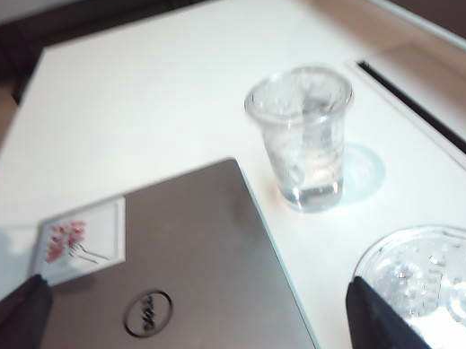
The approach depth from the fingertips to the laptop at x=198, y=282 is about 16.7 centimeters.
Taken left-right from the claw, the laptop at x=198, y=282 is located 2.8 centimeters left.
